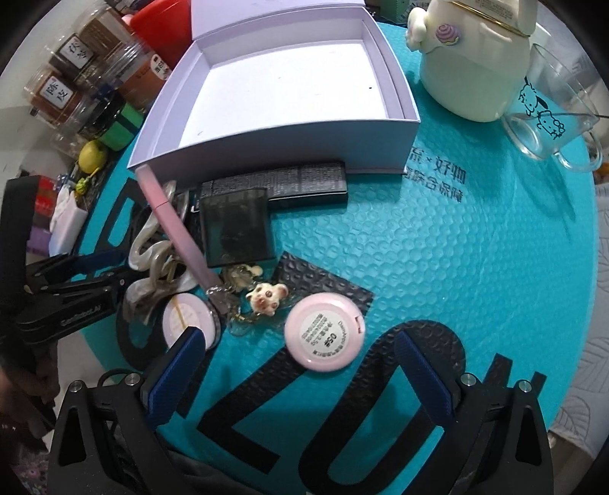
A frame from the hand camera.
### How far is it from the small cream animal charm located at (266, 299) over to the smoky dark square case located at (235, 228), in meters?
I get 0.044 meters.

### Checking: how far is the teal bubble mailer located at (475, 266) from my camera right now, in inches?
Roughly 5.3 inches from the viewpoint.

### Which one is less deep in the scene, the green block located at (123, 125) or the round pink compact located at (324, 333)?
Looks like the round pink compact.

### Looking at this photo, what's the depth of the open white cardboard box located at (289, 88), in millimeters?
Around 192 millimeters.

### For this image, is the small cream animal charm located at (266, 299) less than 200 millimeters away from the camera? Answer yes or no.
Yes.

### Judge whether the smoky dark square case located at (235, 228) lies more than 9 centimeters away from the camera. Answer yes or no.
Yes.

